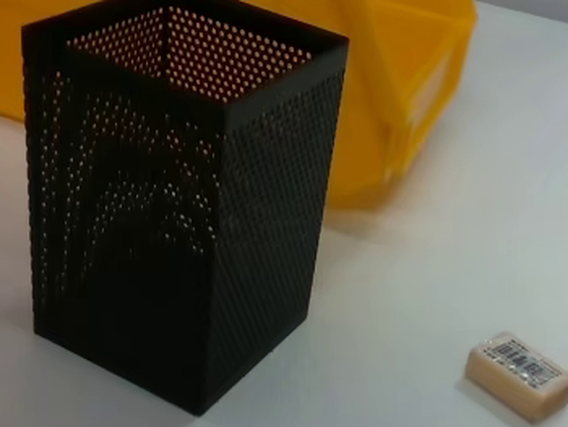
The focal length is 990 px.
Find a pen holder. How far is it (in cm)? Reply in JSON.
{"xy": [184, 103], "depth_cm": 26.2}
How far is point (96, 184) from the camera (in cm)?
29.4
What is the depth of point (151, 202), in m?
0.286
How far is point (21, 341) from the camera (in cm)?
33.8
